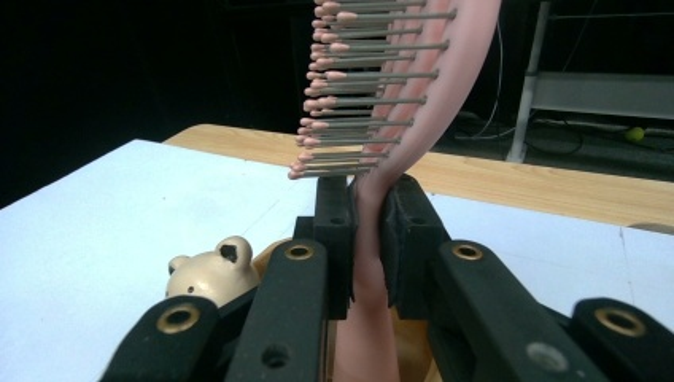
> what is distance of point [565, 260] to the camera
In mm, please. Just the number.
203
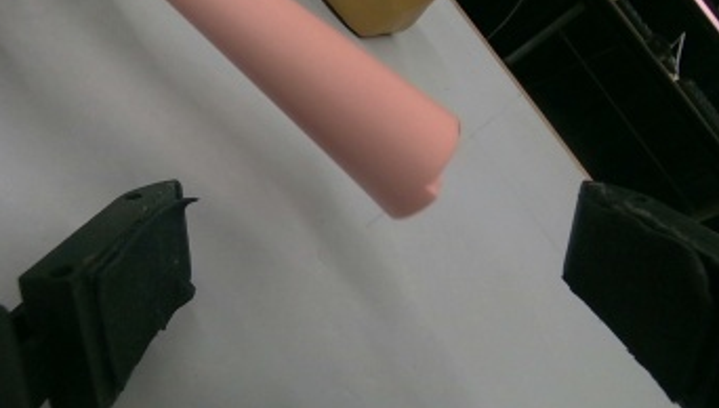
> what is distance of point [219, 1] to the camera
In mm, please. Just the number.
106
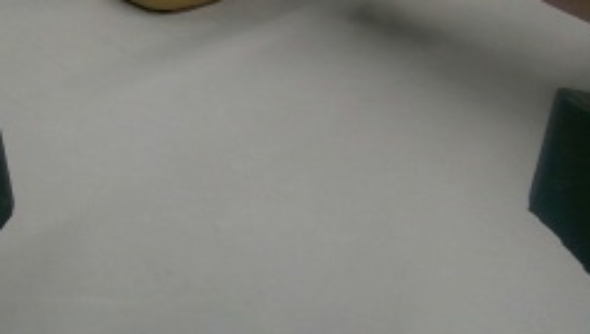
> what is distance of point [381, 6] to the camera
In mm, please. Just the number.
345
